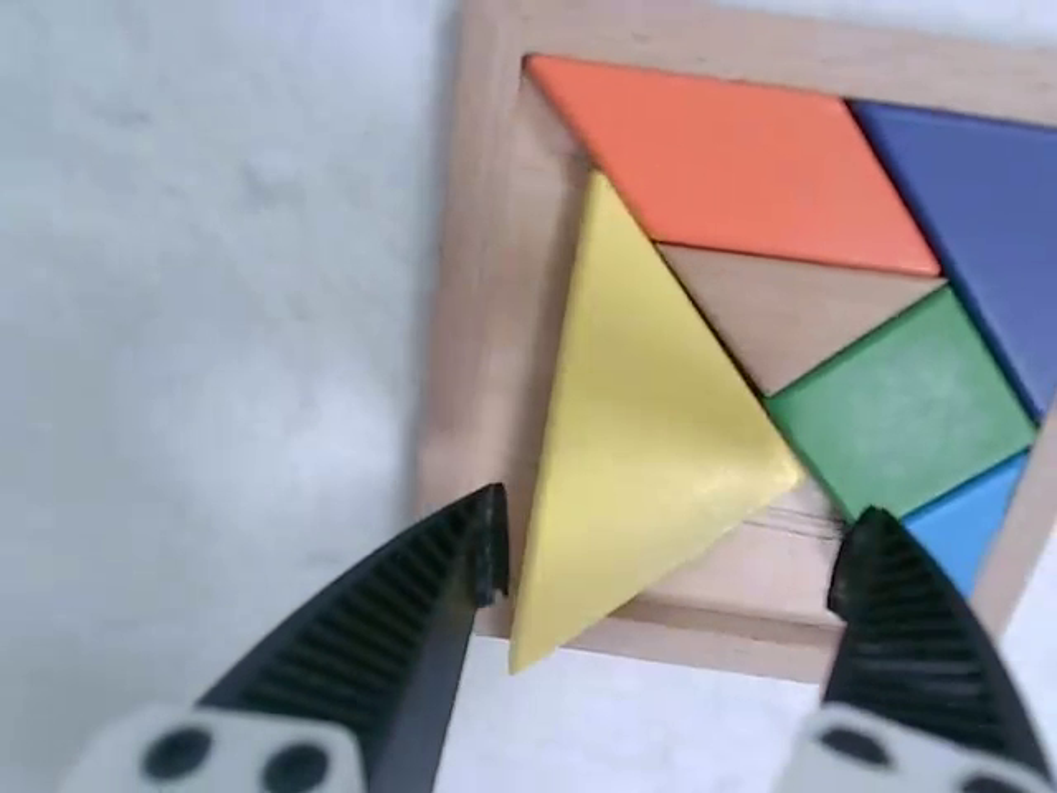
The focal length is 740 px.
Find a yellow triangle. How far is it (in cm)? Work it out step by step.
Location: (638, 430)
Opposite edges: (547, 420), (799, 465)
Span in the image = sqrt((799 - 547)**2 + (465 - 420)**2) = 256 px
Real span ~ 4.8 cm
Distance from the camera = focal length * real span / span in the image = 740 * 4.8 / 256 = 13.9 cm
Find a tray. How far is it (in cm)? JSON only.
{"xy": [478, 246], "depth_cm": 13.2}
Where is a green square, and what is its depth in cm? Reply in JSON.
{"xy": [899, 407], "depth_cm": 13.4}
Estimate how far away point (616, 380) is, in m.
0.13
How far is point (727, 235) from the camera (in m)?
0.12
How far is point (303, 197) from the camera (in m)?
0.14
